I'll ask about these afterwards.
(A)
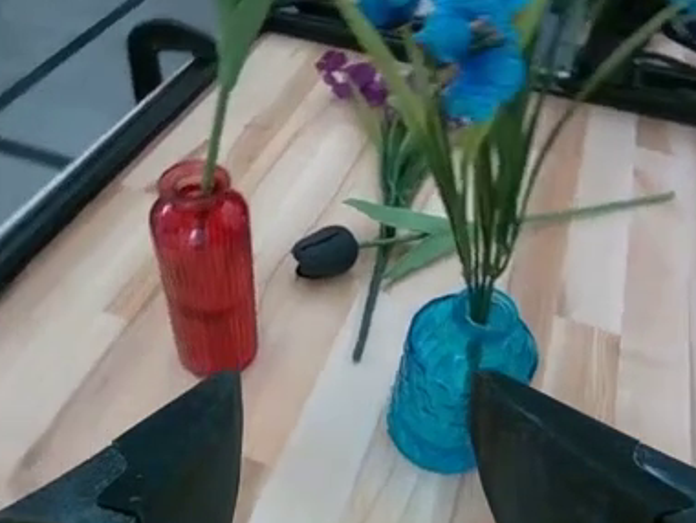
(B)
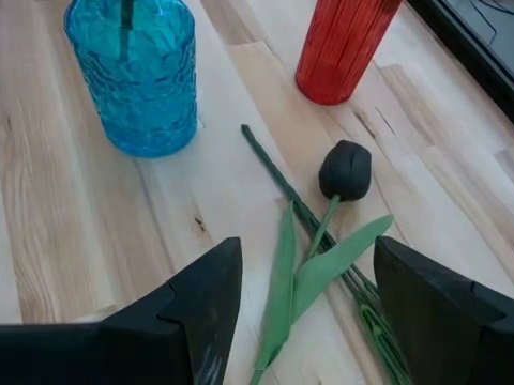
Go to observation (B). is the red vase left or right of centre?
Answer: Right
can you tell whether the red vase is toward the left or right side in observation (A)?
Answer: Left
